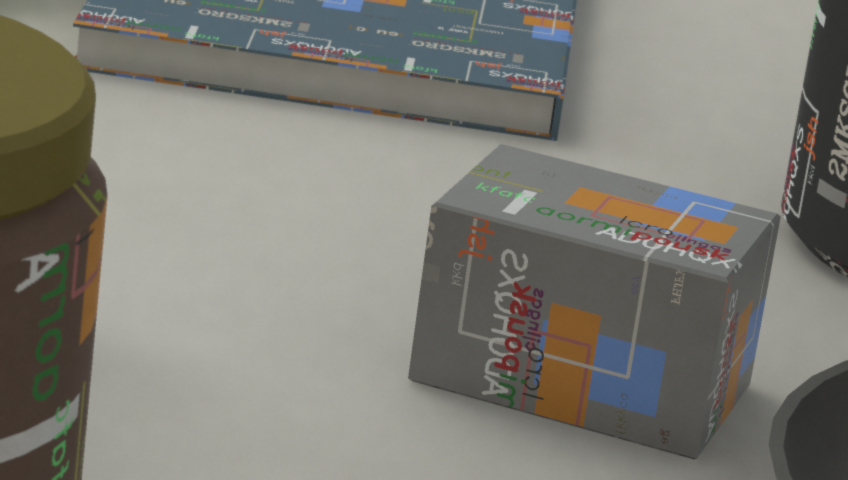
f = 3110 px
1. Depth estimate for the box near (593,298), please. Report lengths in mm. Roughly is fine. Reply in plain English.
The box near (593,298) sits about 682 millimetres away.
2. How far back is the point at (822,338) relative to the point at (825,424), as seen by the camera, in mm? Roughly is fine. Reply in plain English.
103 millimetres.
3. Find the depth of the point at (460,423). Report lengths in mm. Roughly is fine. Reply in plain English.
Roughly 689 millimetres from the viewpoint.
